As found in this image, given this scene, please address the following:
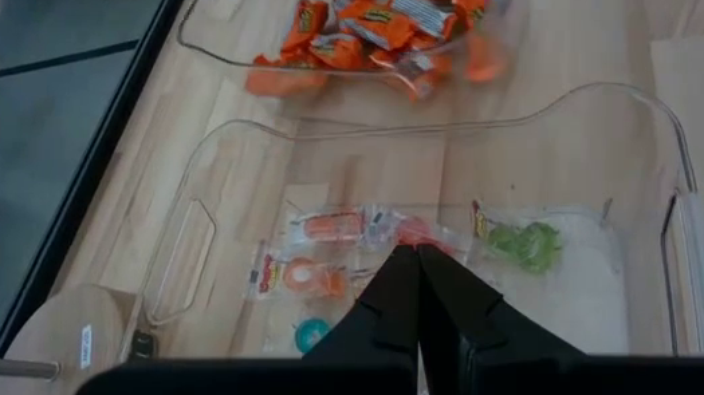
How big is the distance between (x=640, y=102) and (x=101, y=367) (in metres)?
0.424

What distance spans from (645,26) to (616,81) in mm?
51

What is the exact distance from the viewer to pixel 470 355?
2.38 inches

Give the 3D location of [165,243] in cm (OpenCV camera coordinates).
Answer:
(-17.1, 4.2, 40.5)

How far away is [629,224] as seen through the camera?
0.249 metres

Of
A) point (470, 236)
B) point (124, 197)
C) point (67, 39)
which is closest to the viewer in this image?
point (470, 236)

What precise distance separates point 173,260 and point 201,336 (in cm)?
8.2

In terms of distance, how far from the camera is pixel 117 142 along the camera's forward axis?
508 mm

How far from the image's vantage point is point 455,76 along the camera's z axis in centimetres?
34.8

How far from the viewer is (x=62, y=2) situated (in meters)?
3.023

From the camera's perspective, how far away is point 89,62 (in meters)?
2.475

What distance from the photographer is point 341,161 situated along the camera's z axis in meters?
0.360

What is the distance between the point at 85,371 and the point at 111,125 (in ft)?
0.945

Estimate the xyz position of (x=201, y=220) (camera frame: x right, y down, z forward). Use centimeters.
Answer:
(-13.6, 2.1, 39.8)

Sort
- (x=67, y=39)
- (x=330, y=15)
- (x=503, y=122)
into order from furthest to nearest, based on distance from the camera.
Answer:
(x=67, y=39) → (x=330, y=15) → (x=503, y=122)

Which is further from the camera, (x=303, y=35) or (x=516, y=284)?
(x=303, y=35)

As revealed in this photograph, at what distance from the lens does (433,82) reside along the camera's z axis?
35.4cm

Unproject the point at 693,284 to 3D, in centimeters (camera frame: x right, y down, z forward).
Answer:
(18.4, 4.7, 22.5)

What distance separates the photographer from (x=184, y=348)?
34.6 cm

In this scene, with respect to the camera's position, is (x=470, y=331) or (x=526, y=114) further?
(x=526, y=114)

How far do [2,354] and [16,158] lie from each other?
243.7 centimetres

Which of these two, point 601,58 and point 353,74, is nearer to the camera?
point 601,58

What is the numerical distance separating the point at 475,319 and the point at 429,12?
0.325 m
